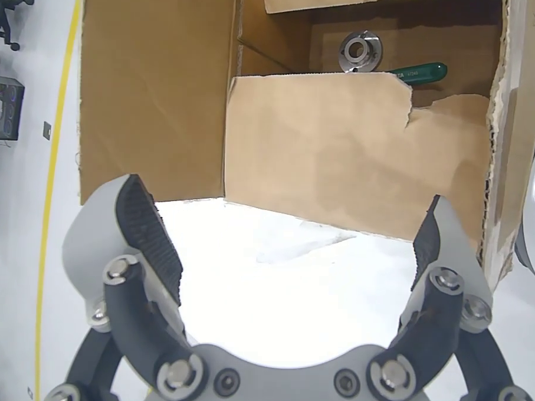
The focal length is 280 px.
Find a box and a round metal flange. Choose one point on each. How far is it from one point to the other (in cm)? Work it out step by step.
Box: pixel (220, 72), depth ≈ 26.2 cm
Round metal flange: pixel (361, 51), depth ≈ 34.3 cm
Gap across the image ≈ 16.4 cm
Depth gap = 34.3 − 26.2 = 8.1 cm
Straight-line distance = √(gap across the image² + depth gap²) = √(16.4² + 8.1²) = 18.3 cm
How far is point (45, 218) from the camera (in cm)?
198.5
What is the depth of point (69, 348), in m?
1.956
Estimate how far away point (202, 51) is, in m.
0.246
